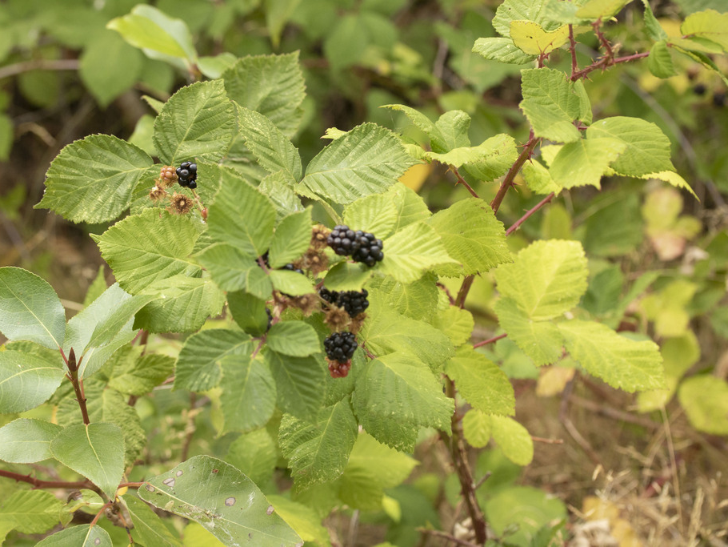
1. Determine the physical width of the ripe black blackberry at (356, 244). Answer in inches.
about 0.5 inches
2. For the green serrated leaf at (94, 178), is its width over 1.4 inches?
yep
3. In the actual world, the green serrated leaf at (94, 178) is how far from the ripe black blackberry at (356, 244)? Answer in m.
about 0.161 metres
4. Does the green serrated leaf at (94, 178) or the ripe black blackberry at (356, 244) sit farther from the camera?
the green serrated leaf
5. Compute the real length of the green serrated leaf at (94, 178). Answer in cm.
about 6.7 centimetres
